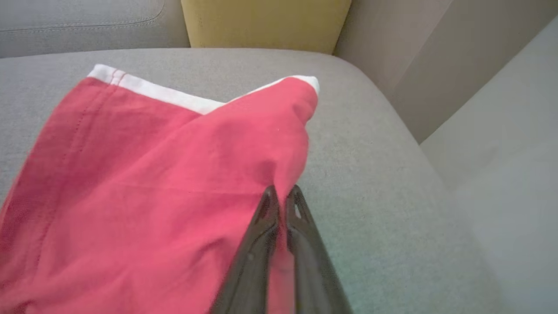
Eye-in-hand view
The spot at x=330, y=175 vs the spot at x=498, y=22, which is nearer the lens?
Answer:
The spot at x=330, y=175.
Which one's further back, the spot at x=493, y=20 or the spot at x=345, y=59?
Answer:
The spot at x=345, y=59.
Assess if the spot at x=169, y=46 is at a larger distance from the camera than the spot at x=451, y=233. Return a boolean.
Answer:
True
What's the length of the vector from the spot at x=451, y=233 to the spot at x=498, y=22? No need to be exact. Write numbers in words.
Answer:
Thirty-one centimetres.
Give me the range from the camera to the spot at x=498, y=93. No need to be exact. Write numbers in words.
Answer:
Thirty-nine centimetres.
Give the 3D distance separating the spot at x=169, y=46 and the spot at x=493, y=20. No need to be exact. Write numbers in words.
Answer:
Fifty-three centimetres.
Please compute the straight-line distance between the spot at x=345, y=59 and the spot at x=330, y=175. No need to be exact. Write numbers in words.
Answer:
Thirty-five centimetres.
